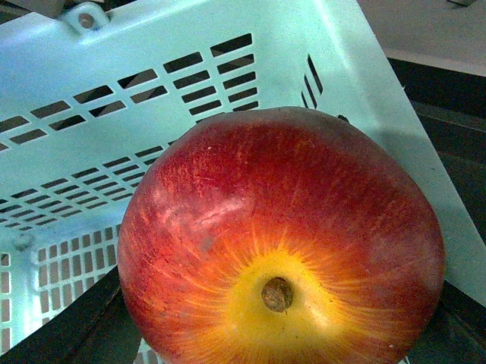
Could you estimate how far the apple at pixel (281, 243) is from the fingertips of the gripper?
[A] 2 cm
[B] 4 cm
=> B
